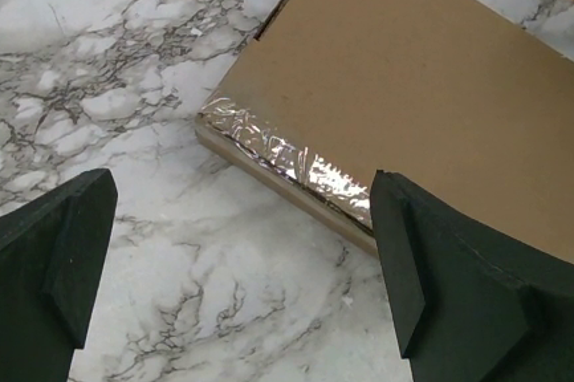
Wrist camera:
Would shoving the express box located at (434,80) leftward bring it closer to the middle of the picture?
Options: no | yes
Answer:
yes
The express box located at (434,80) lands on which side, right or left, if the image is flipped top-to-bottom?
Options: left | right
Answer:
right
